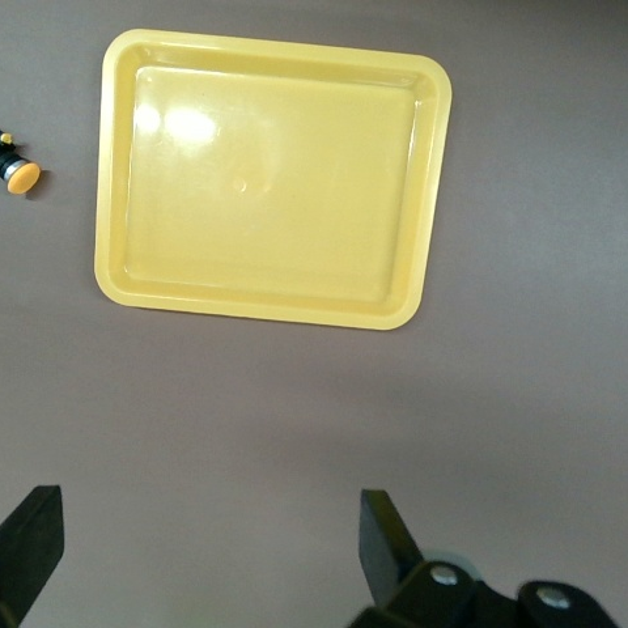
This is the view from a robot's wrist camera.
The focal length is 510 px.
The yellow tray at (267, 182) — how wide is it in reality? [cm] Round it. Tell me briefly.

Edge to edge, the yellow tray at (267, 182) spans 34 centimeters.

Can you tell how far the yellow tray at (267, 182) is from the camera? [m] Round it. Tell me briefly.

The yellow tray at (267, 182) sits 0.52 meters from the camera.

